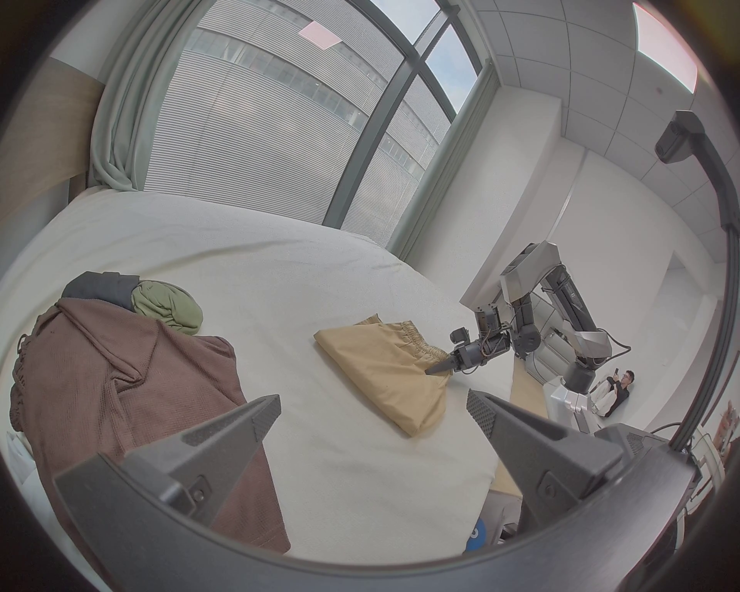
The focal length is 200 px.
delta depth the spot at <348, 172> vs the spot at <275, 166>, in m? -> Something like 0.33 meters.
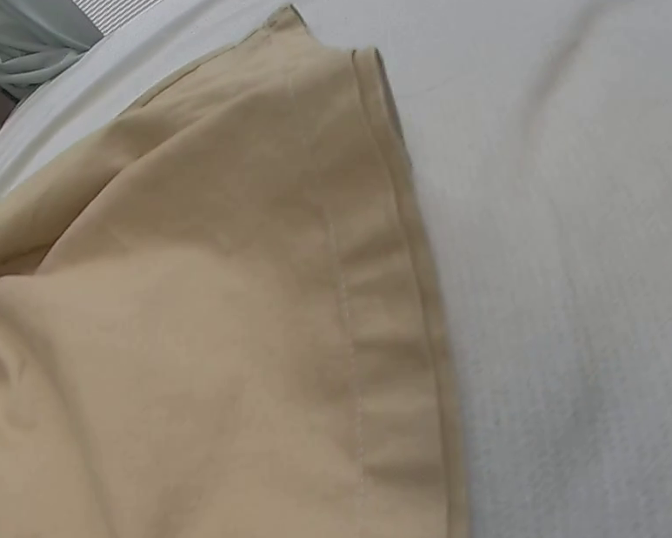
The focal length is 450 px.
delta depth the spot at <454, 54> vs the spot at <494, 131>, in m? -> Something like 0.05 meters.
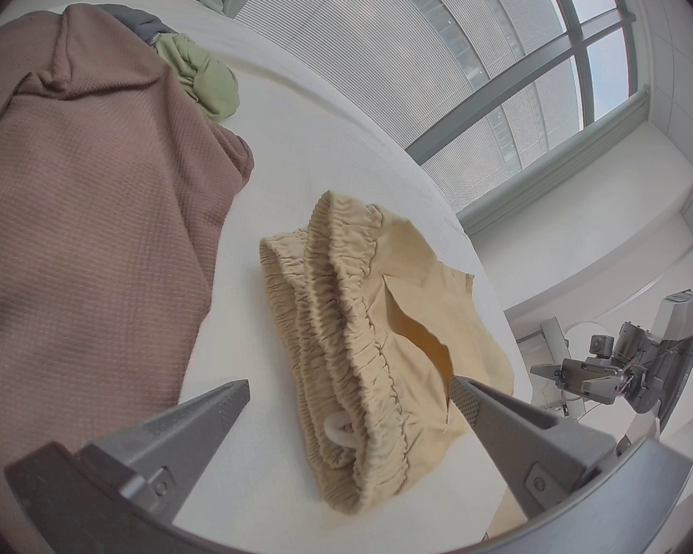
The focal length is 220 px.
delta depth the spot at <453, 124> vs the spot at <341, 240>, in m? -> Something like 1.00 meters.
